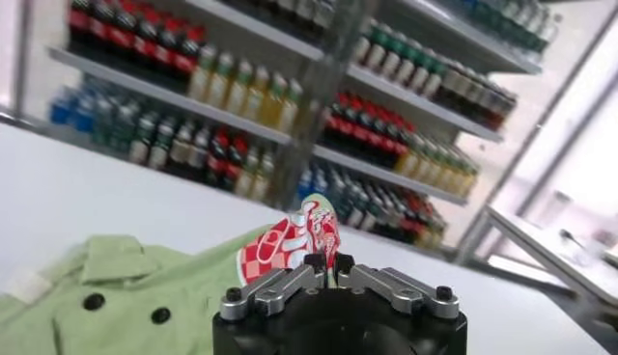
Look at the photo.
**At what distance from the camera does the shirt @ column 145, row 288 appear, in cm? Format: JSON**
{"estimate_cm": 30.9}

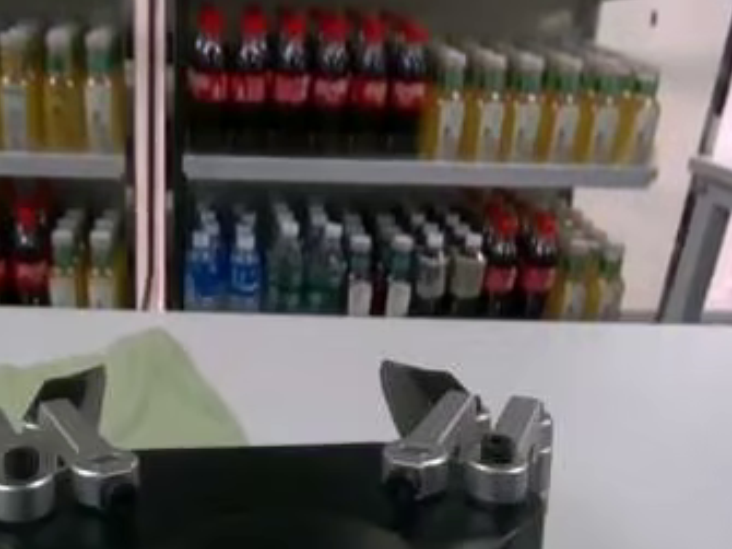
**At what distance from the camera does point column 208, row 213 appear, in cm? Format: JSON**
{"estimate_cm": 142.2}

